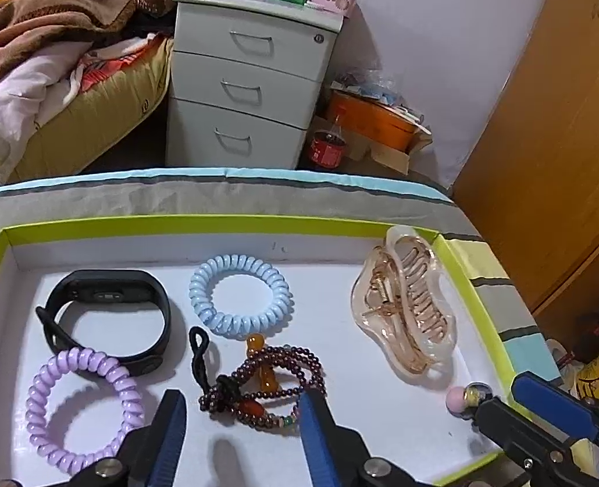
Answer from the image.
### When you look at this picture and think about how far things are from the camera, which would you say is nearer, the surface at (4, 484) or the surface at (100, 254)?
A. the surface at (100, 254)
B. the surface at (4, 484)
B

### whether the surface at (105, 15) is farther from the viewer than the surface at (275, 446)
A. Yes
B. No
A

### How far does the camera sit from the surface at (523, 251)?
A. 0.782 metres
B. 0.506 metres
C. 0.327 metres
A

